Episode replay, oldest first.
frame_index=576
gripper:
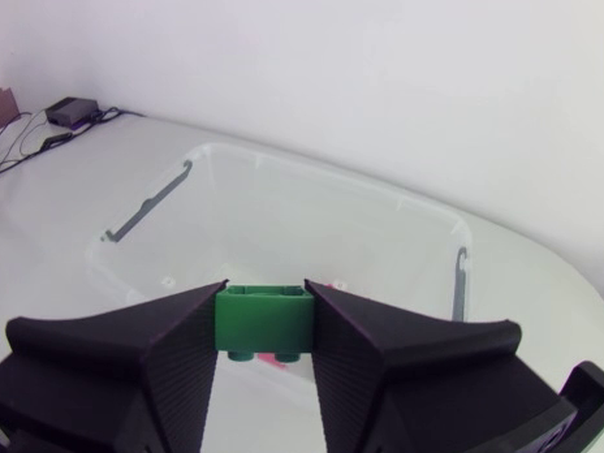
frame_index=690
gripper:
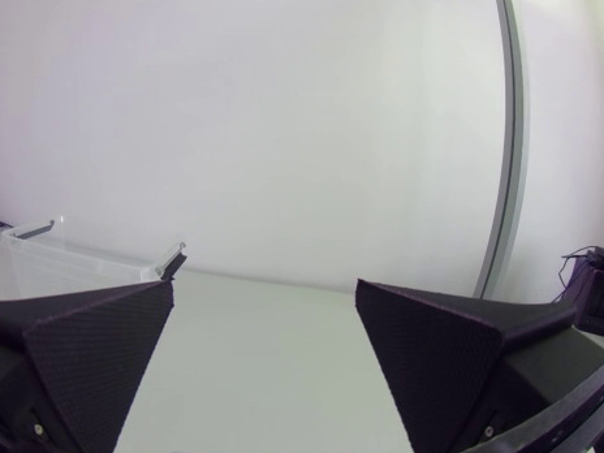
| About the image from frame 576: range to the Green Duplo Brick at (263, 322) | 3.6 in. |
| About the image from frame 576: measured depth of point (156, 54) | 22.5 in. |
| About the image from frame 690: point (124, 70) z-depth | 25.2 in. |
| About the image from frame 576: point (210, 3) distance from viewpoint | 17.4 in. |
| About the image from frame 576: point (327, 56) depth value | 17.8 in. |
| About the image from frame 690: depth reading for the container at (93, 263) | 11.5 in. |
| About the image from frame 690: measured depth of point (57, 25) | 22.0 in. |
